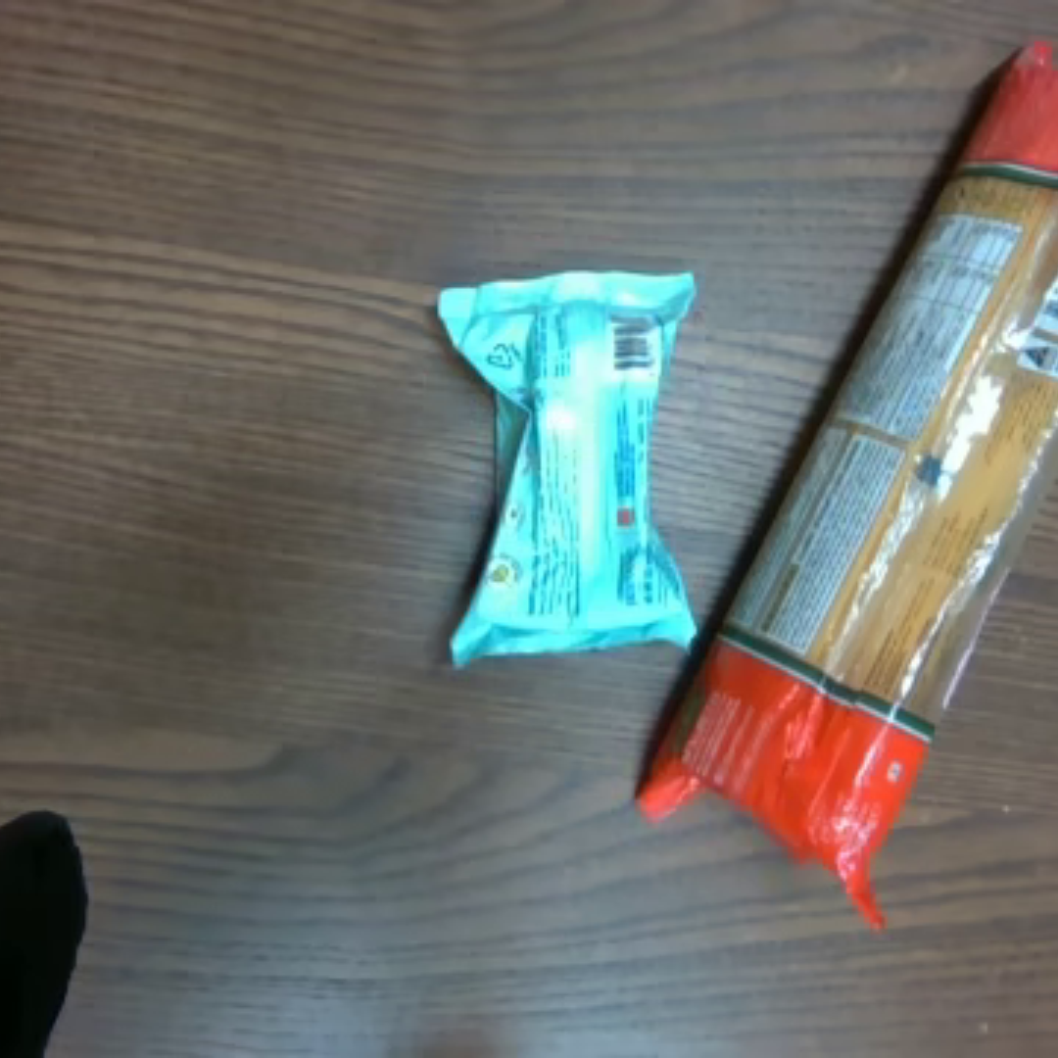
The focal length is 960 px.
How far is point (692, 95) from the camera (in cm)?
33.9
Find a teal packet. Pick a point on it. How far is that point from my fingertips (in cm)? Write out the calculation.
Where the fingertips would meet: at (559, 869), depth: about 9.5 cm
Teal packet: at (559, 336), depth: about 30.3 cm
Ahead = object depth - fingertip depth = 30.3 - 9.5 = 20.8 cm
Right of the fingertips: about -0.2 cm
Down from the fingertips: about -9.6 cm
Straight-line distance = sqrt(ahead^2 + right^2 + down^2) = sqrt(20.8^2 + (-0.2)^2 + (-9.6)^2) = 22.9 cm
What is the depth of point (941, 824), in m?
0.355
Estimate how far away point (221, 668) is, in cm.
32.4
